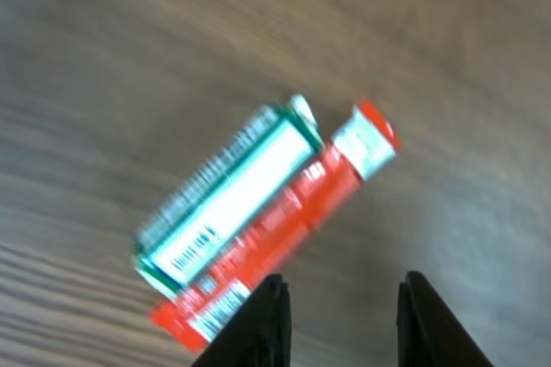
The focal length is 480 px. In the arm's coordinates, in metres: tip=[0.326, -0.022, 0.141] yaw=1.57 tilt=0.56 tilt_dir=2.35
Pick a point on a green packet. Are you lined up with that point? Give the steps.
Green packet: at (204, 215)
Spot straight below the gripper: (230, 186)
Error right in the picture ~ -0.011 m
Error up in the picture ~ -0.012 m
Picture right, in the arm's axes = (cos(yaw), sin(yaw)) = (cos(1.57), sin(1.57)) = (0.001, 1.000)
Picture up, in the arm's axes = (-sin(yaw), cos(yaw)) = (-1.000, 0.001)
Move = error right * picture right + error up * picture up = -0.011 * (0.001, 1.000) + (-0.012) * (-1.000, 0.001) = (0.012, -0.011) m
New position = tip + move = (0.326, -0.022) + (0.012, -0.011) = (0.338, -0.033) m
Length of the move = sqrt(0.012**2 + (-0.011)**2) = 0.016 m
Lined up (within 0.02 m)? 0.016 < 0.02, so yes
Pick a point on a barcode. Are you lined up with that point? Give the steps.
Barcode: at (204, 320)
Spot straight below the gripper: (230, 186)
Error right in the picture ~ -0.009 m
Error up in the picture ~ -0.071 m
Picture right, in the arm's axes = (cos(yaw), sin(yaw)) = (cos(1.57), sin(1.57)) = (0.001, 1.000)
Picture up, in the arm's axes = (-sin(yaw), cos(yaw)) = (-1.000, 0.001)
Move = error right * picture right + error up * picture up = -0.009 * (0.001, 1.000) + (-0.071) * (-1.000, 0.001) = (0.071, -0.009) m
New position = tip + move = (0.326, -0.022) + (0.071, -0.009) = (0.397, -0.031) m
Length of the move = sqrt(0.071**2 + (-0.009)**2) = 0.072 m
Lined up (within 0.02 m)? 0.072 >= 0.02, so no
